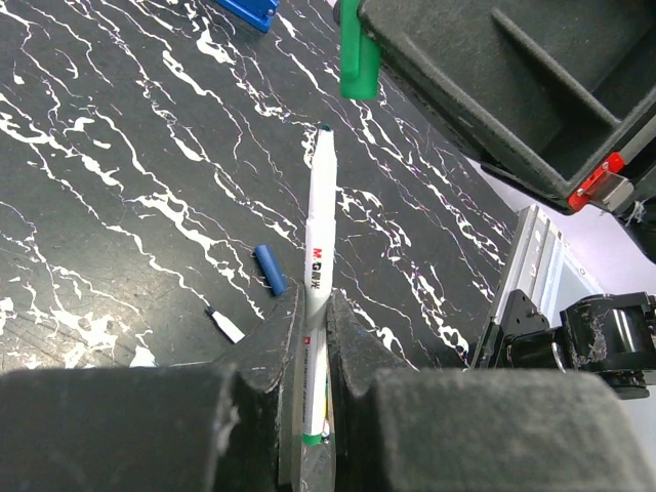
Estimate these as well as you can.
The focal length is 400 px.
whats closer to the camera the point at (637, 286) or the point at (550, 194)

the point at (550, 194)

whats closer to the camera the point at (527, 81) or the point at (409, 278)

the point at (527, 81)

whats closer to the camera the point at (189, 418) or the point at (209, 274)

the point at (189, 418)

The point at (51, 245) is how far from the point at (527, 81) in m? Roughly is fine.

0.27 m

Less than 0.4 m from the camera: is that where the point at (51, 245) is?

yes

